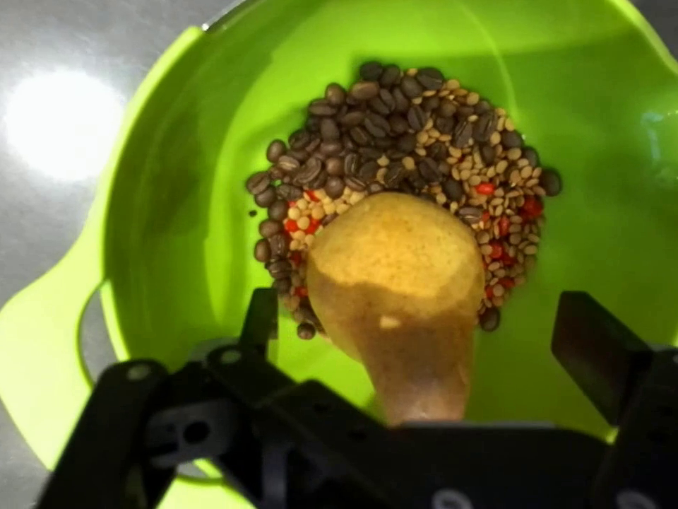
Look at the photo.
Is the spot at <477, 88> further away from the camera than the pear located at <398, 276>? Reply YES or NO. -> YES
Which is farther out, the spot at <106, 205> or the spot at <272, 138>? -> the spot at <272, 138>
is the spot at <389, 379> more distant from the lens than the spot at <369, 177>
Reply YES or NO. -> NO
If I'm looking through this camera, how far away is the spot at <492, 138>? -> 8 in
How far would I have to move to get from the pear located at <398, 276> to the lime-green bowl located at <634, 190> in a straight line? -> 4 in
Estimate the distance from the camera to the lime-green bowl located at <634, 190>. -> 7 in
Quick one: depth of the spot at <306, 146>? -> 8 in
